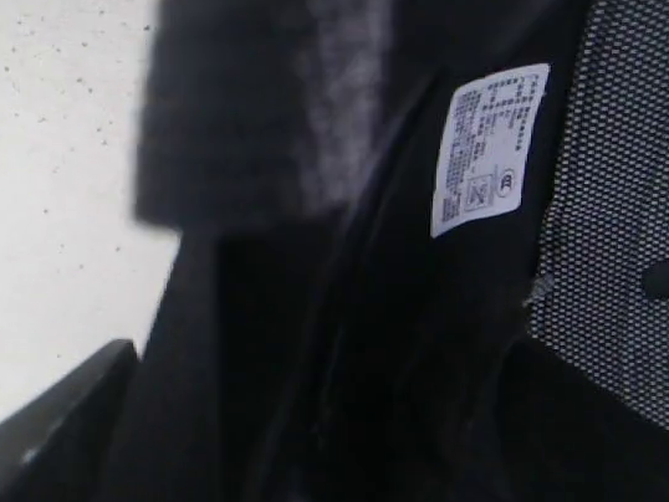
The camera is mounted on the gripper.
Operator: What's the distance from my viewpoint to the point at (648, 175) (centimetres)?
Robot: 17.7 cm.
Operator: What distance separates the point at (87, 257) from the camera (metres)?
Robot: 0.192 m.
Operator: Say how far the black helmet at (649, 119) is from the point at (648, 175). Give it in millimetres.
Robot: 16 mm.
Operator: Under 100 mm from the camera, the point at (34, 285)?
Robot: No.
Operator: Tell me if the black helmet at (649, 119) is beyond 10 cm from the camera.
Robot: Yes.
